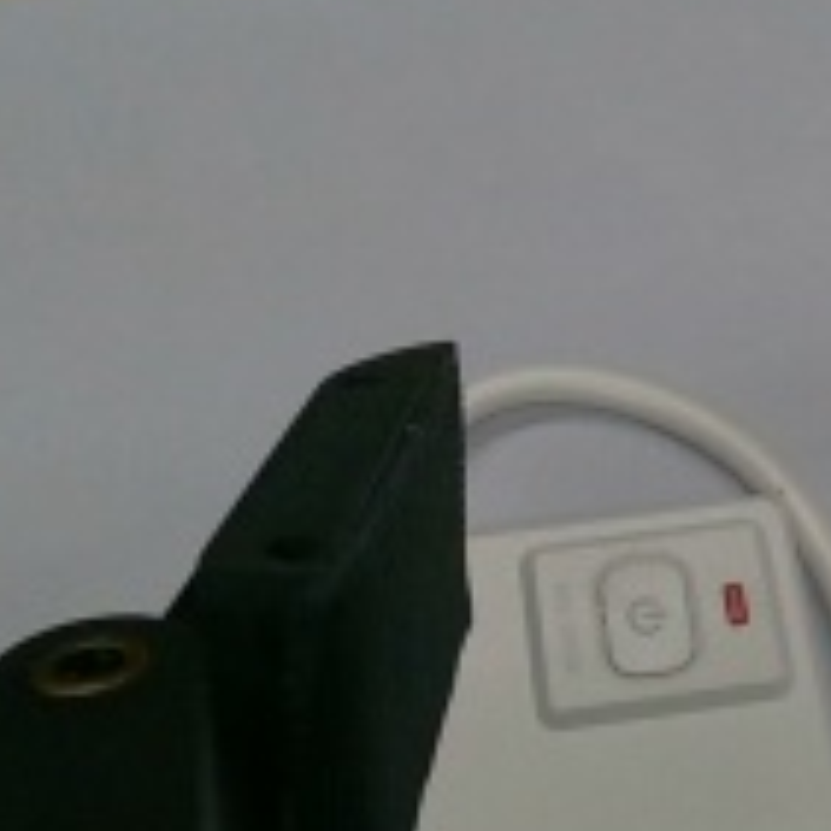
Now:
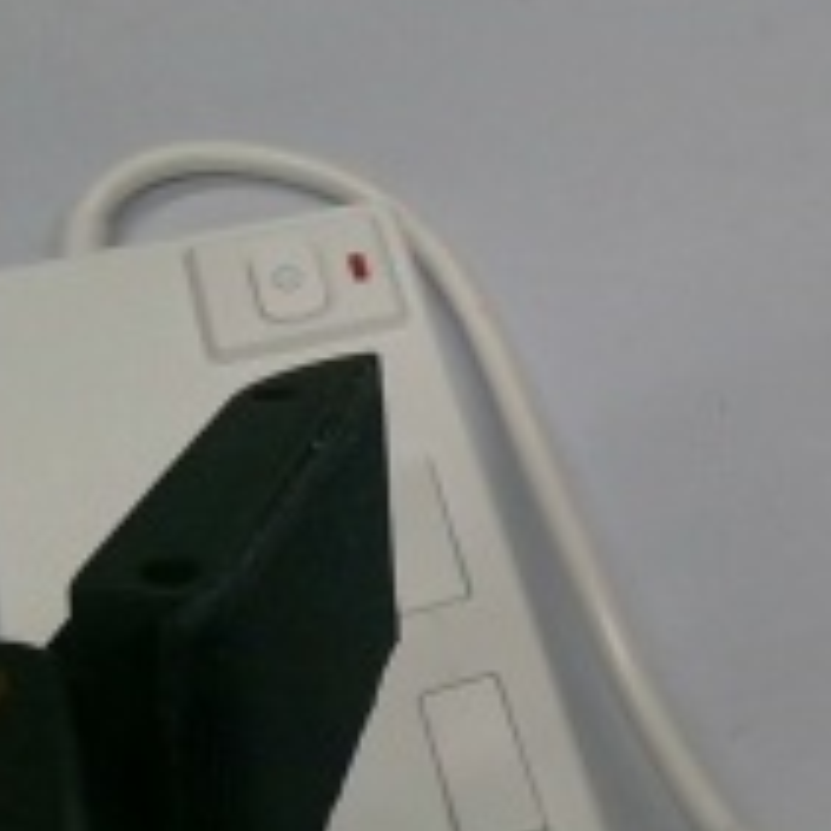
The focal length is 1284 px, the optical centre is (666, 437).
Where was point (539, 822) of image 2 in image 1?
out of view
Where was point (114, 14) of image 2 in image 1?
[467, 175]
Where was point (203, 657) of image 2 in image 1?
on the gripper
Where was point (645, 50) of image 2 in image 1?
out of view
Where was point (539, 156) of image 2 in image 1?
out of view
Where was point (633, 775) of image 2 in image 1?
out of view
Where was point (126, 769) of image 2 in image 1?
on the gripper
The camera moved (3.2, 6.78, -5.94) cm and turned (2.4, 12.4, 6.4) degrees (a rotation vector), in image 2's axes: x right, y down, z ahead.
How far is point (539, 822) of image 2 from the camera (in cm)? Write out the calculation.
Same point in image 1: out of view, so can't triangulate
Depth ≈ 20.3 cm
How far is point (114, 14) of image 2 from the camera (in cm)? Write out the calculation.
Same point in image 1: (467, 175)
Lens distortion: small
Without the rotation = (467, 175) rotated by (-2.4, -12.4, -6.4) degrees = (144, 257)
Parallax in y = 257 - 14 = 243 px
Pixels from centre = 257 - 437 = -180 px
Depth = (focal length · move down - pixels from centre · move ahead) / parallax = (1284 · 6.78 - (-180) · (-5.94)) / 243 = (8705.52 - 1069.2) / 243 = 7636.32 / 243 = 31.4 cm
